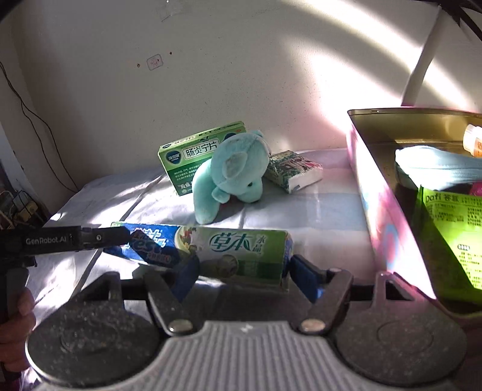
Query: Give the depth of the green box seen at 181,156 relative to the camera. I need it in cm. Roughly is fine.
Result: about 29 cm
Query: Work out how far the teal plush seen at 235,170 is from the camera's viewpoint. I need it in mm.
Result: about 206 mm
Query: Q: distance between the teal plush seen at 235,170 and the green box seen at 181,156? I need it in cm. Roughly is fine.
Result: about 12 cm
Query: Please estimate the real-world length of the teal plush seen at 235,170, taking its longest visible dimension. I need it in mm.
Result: about 96 mm
